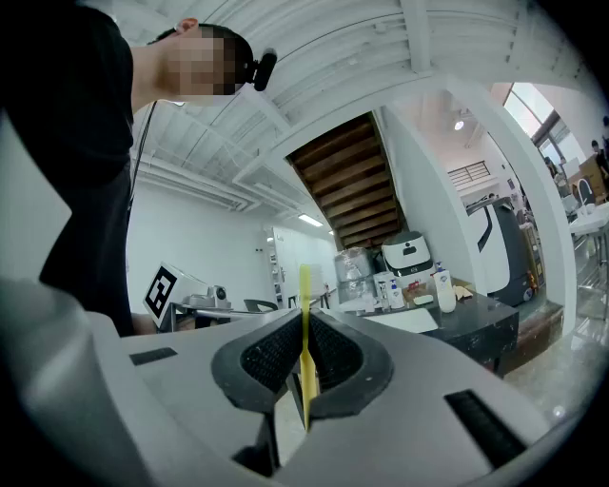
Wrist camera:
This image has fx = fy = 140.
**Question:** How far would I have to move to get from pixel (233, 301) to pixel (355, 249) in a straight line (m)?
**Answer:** 1.982 m.

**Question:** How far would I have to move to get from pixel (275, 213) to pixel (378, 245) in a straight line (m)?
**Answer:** 2.414 m.

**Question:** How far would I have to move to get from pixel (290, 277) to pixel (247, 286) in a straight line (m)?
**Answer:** 1.050 m.

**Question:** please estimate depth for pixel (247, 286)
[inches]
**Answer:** 88.9 in.

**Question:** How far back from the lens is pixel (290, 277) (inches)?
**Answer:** 121.5 in.

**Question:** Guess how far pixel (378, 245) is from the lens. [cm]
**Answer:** 271.0 cm.

